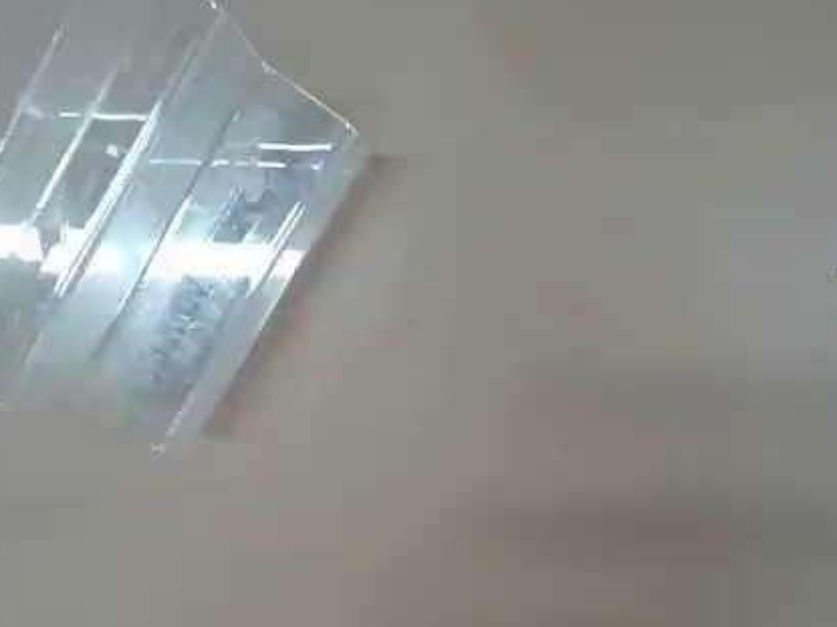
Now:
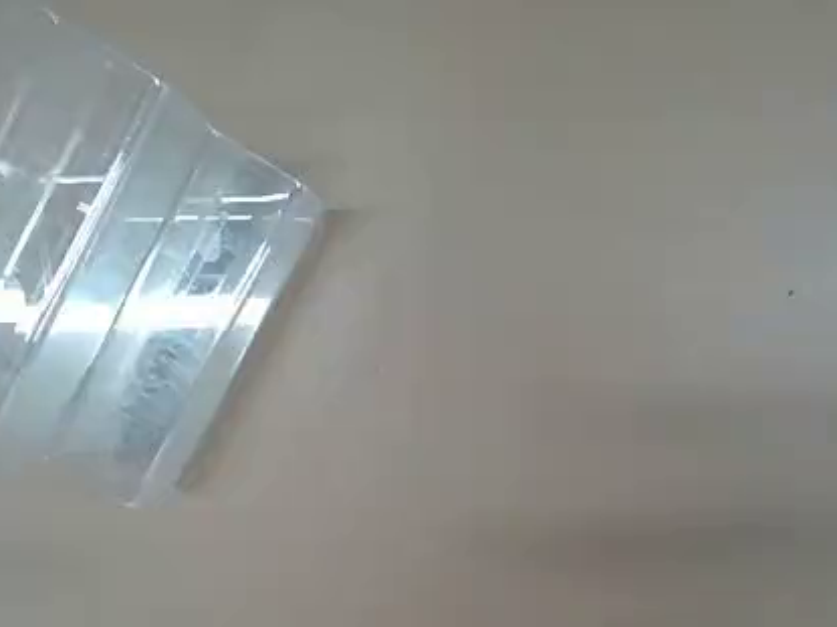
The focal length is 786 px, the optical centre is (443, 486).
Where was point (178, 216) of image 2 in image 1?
[217, 160]
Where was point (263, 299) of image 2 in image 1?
[298, 251]
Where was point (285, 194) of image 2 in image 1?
[330, 143]
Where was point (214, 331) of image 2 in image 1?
[249, 280]
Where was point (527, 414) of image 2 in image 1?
[559, 374]
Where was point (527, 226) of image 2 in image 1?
[568, 183]
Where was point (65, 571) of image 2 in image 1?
[90, 513]
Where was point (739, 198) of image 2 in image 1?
[784, 163]
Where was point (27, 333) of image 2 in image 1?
[61, 272]
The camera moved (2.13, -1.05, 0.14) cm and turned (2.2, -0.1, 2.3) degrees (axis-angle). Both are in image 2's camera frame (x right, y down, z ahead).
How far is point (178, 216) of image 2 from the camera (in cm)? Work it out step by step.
Same point in image 1: (217, 160)
Lens distortion: small
Without the rotation = (217, 160) rotated by (-2.2, 0.1, -2.3) degrees = (210, 204)
Parallax in x = 210 - 178 = 32 px
Pixels from centre = 210 - 443 = -233 px
Depth = (focal length × move right - pixels from centre × move ahead) / parallax = (786 × 2.13 - (-233) × 0.14) / 32 = (1674.18 - (-32.62)) / 32 = 1706.8 / 32 = 53.3 cm
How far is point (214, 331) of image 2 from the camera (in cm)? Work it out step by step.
Same point in image 1: (249, 280)
Lens distortion: small
Without the rotation = (249, 280) rotated by (-2.2, 0.1, -2.3) degrees = (245, 320)
Parallax in x = 245 - 214 = 31 px
Pixels from centre = 245 - 443 = -198 px
Depth = (focal length × move right - pixels from centre × move ahead) / parallax = (786 × 2.13 - (-198) × 0.14) / 31 = (1674.18 - (-27.72)) / 31 = 1701.9 / 31 = 54.9 cm
